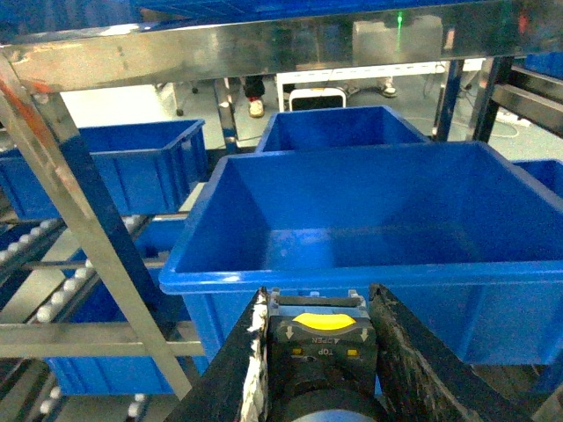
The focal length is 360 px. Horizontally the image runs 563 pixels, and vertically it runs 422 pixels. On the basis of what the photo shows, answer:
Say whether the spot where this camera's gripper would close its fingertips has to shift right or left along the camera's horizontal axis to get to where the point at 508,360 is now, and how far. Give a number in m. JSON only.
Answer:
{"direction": "right", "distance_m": 0.253}

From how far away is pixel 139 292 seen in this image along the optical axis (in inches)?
18.08

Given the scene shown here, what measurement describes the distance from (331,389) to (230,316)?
0.348m

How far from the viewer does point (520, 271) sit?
333mm

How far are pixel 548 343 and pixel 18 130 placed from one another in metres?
0.606

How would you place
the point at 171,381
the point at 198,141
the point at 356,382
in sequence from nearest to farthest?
the point at 356,382
the point at 171,381
the point at 198,141

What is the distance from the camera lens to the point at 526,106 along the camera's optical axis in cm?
83.4

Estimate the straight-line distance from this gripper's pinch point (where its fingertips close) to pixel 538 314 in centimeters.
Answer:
38.5

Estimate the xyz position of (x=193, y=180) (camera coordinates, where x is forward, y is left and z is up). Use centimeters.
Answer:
(103.4, 28.2, 11.0)

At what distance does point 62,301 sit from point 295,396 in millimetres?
697

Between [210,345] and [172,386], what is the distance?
0.245m

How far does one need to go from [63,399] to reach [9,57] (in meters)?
0.936

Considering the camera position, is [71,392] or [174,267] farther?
[71,392]

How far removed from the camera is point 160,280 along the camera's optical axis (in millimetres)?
372

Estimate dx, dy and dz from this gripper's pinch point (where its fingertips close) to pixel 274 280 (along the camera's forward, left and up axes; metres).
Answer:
(0.255, 0.024, -0.040)

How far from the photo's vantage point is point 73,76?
308 mm

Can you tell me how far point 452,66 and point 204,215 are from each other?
0.835 meters

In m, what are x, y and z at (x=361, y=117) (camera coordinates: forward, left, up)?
(1.101, -0.222, 0.315)

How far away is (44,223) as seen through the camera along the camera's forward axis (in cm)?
91.1

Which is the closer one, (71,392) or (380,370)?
(380,370)

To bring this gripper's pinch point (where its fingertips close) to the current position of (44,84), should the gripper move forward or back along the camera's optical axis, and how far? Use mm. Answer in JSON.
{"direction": "forward", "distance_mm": 214}

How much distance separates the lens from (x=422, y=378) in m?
0.067

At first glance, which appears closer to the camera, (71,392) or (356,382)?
(356,382)

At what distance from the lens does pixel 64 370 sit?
2.775ft

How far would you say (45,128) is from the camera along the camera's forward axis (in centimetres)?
34.2

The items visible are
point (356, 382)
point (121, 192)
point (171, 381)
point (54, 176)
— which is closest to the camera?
point (356, 382)

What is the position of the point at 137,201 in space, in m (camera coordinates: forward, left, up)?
(0.903, 0.389, 0.042)
